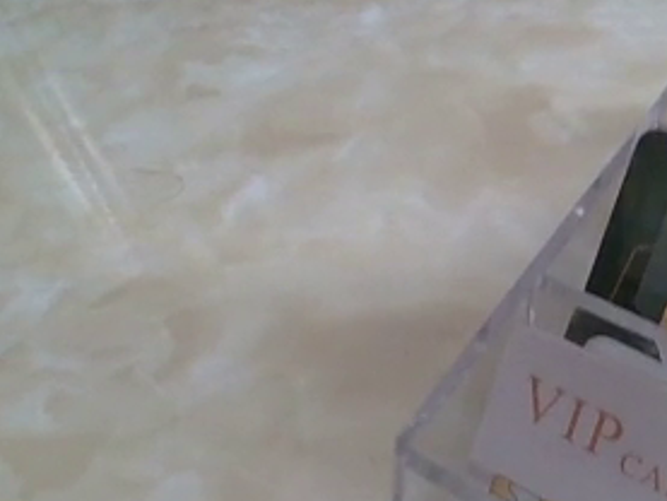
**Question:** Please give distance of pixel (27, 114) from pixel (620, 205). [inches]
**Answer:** 8.5

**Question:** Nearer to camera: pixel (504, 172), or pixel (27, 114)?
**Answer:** pixel (504, 172)

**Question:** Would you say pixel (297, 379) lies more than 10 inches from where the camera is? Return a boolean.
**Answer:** False

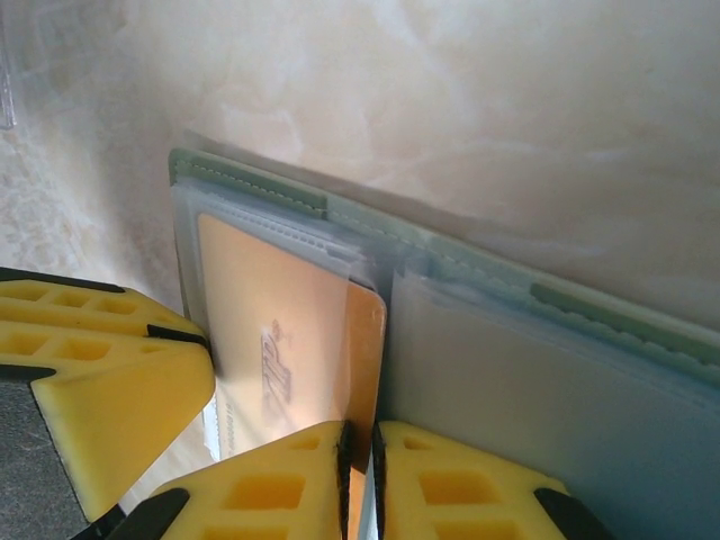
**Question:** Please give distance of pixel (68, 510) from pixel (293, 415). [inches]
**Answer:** 2.0

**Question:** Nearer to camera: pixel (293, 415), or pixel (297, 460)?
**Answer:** pixel (297, 460)

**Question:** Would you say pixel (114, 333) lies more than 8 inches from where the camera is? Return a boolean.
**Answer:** False

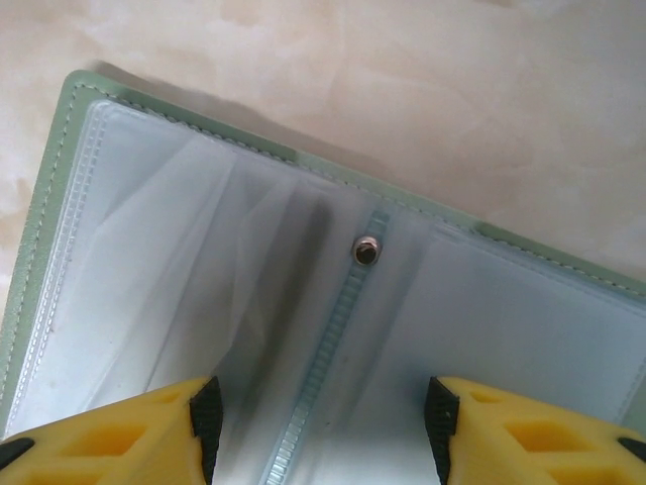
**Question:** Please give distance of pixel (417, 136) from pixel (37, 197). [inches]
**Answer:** 3.8

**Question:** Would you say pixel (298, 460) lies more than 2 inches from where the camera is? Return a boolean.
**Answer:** True

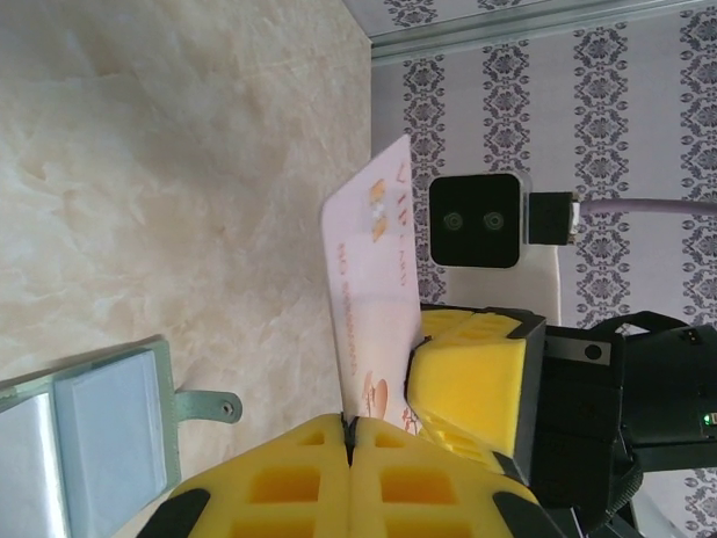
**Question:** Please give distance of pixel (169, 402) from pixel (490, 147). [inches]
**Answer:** 24.3

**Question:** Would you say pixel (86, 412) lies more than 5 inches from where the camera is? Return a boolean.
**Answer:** True

